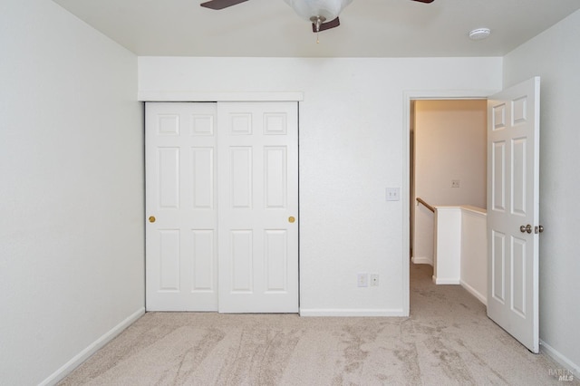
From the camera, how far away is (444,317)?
2869 mm

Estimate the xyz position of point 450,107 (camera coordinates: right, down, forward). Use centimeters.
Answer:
(237, -126, 468)

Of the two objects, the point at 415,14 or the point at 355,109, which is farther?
the point at 355,109

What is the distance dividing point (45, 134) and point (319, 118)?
2.02m

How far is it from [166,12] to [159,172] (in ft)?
4.59

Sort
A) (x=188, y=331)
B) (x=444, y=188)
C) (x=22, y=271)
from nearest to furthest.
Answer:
(x=22, y=271)
(x=188, y=331)
(x=444, y=188)

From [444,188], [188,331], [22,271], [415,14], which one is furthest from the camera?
[444,188]

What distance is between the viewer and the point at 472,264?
349 centimetres

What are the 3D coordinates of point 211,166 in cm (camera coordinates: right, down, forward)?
(-74, -25, 299)

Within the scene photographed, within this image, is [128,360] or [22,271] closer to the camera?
[22,271]

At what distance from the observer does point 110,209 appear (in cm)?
251

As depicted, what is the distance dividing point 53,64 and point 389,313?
10.4 feet

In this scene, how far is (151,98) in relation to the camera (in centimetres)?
288

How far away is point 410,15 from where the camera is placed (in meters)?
2.14

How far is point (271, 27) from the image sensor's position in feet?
7.59

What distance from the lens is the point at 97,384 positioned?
196 centimetres

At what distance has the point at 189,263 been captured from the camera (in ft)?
9.91

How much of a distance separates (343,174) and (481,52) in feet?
5.17

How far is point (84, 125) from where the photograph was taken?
2.23m

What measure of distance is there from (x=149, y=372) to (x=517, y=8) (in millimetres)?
3320

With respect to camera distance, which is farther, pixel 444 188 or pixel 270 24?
pixel 444 188

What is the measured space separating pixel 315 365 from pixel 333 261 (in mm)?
972

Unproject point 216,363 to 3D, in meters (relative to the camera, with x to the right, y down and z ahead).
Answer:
(-0.50, 1.16, 2.16)
